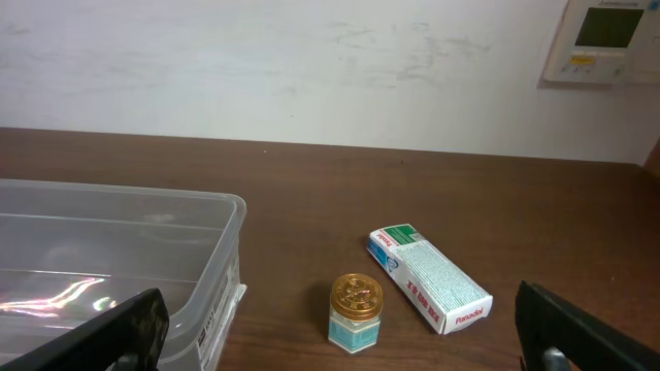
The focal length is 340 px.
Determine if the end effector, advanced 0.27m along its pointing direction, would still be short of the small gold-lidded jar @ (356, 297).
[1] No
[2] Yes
[1]

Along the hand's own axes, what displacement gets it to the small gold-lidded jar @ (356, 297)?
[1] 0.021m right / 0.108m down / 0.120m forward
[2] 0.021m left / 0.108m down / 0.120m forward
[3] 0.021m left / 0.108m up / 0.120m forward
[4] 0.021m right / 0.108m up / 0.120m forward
[1]

